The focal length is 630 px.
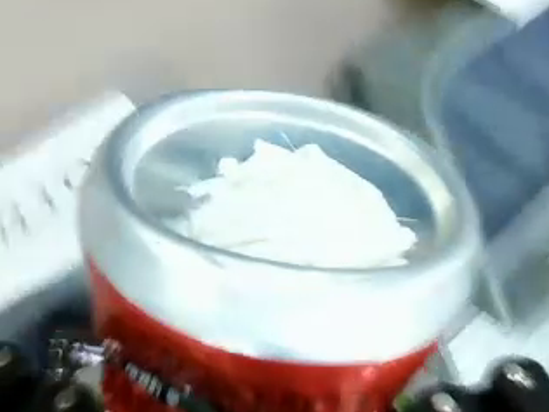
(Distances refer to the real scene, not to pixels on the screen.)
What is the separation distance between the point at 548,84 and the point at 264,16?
273mm

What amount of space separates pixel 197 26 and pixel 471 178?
24.6cm

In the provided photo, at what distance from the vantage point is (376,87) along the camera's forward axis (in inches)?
15.62

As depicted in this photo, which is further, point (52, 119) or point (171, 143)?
point (52, 119)

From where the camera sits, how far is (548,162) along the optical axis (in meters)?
0.526

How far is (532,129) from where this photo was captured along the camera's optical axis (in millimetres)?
512

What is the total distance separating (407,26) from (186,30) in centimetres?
16.8

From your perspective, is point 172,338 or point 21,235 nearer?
point 172,338

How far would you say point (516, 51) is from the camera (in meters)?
0.496

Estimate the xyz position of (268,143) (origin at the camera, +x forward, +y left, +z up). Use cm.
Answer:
(12.2, 0.1, 1.2)

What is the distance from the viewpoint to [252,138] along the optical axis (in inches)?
4.82

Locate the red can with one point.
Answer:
(268, 265)

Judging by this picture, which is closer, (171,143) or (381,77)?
(171,143)

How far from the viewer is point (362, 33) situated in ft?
1.452

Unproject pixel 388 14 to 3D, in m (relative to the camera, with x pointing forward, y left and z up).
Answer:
(0.449, -0.086, 0.141)

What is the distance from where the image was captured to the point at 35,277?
285mm

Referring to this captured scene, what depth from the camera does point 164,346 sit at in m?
0.092

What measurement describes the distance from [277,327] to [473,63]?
443 millimetres
